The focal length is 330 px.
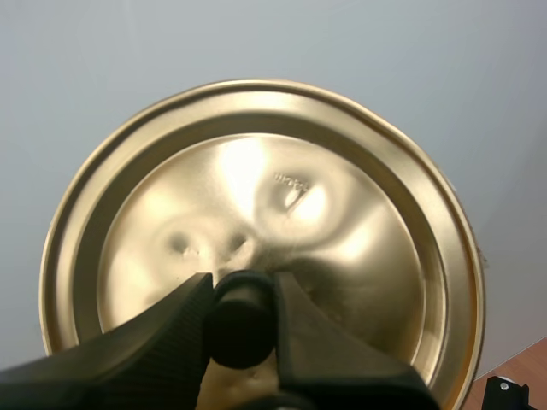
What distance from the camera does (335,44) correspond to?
1.043ft

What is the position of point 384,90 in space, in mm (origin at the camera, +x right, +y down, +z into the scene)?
(110, -120, 347)

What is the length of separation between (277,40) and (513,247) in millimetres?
438

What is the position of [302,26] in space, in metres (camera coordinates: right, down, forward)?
(0.021, -0.165, 0.305)

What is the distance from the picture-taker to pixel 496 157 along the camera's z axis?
0.41 metres

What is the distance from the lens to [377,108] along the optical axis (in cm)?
35.1

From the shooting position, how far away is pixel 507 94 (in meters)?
0.38

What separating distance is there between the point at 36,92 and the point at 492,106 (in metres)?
0.47

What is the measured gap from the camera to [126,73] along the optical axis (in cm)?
28.7

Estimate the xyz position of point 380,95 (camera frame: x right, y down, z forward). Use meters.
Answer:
(0.106, -0.115, 0.348)

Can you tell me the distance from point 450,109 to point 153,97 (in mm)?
317

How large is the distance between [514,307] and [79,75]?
659 mm

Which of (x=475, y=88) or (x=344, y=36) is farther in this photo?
(x=475, y=88)

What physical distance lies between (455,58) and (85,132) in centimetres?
37.9

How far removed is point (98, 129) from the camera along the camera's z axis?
299 millimetres

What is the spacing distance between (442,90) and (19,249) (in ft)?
1.53

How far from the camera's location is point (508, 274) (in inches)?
19.52

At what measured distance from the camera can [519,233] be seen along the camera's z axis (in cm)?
47.0

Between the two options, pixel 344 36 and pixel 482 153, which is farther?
pixel 482 153

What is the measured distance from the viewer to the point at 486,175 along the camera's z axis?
0.42 m

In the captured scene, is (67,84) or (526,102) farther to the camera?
(526,102)
